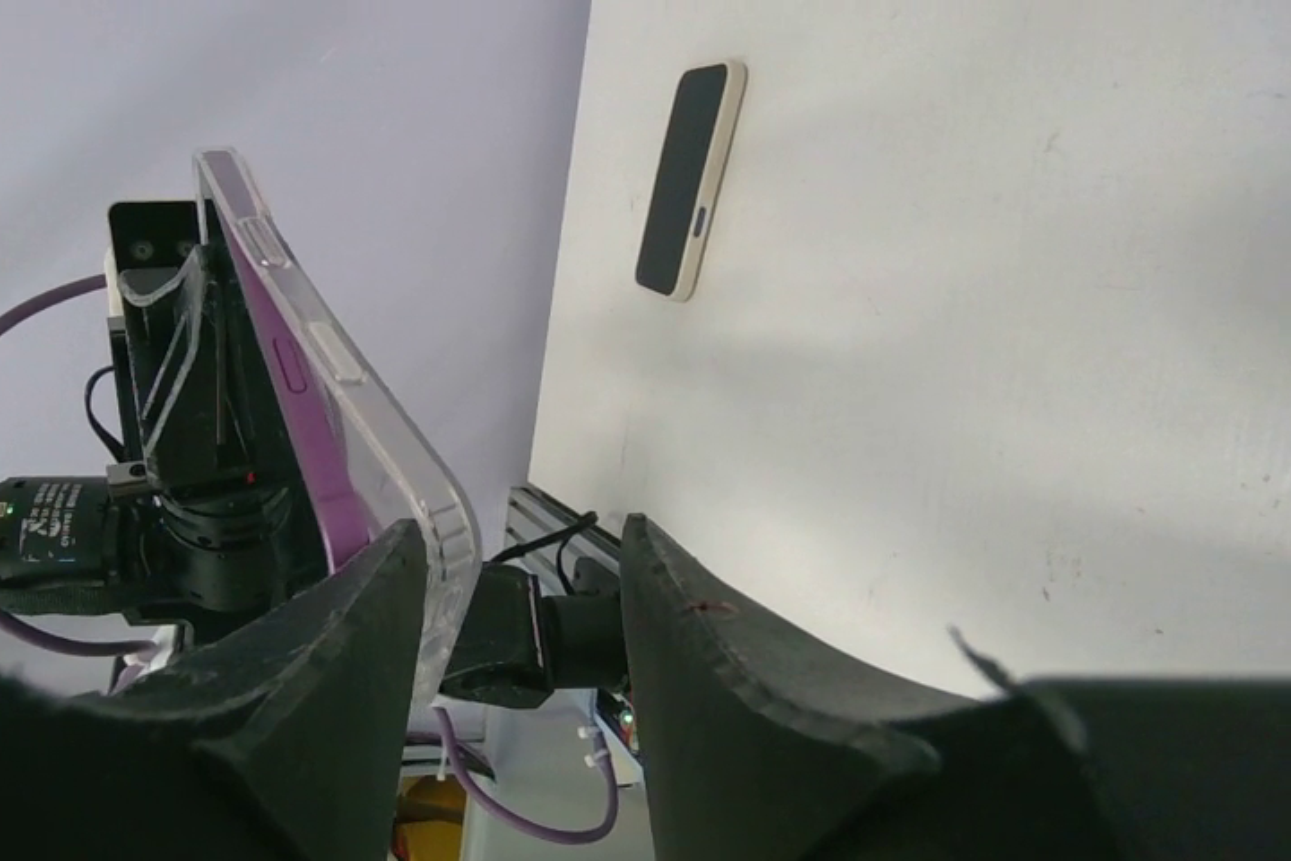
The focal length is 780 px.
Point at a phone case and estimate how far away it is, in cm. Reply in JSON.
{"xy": [389, 440], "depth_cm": 14.7}
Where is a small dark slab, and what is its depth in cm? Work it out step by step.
Position in the image: (687, 180)
Edge pixels: (661, 293), (716, 65)
Apparent size = √((716 − 661)² + (293 − 65)²) = 235 px
Real size ≈ 14.6 cm
Distance from the camera = focal length × real size / apparent size = 780 × 14.6 / 235 = 48.5 cm
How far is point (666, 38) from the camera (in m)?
0.58
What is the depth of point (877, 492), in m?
0.34
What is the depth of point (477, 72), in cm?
75.0
